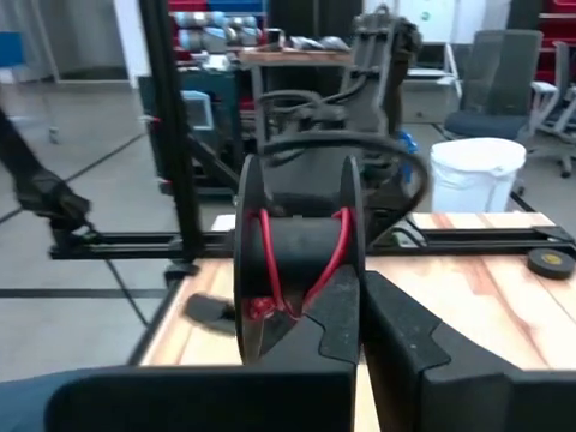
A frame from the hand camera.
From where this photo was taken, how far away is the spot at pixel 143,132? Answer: roughly 4.5 m
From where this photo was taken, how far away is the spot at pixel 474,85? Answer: roughly 2.8 m
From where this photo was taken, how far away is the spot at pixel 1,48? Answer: roughly 3.6 m
